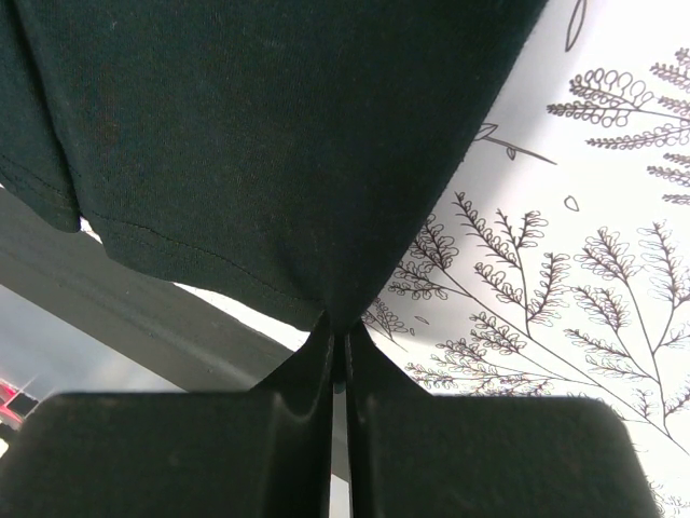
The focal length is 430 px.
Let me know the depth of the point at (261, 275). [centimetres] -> 14.6 centimetres.
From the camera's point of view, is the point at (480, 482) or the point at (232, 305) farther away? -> The point at (232, 305).
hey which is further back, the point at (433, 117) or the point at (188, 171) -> The point at (188, 171).
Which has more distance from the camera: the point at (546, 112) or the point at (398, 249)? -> The point at (398, 249).
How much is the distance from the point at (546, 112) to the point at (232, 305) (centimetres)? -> 14.1 centimetres.
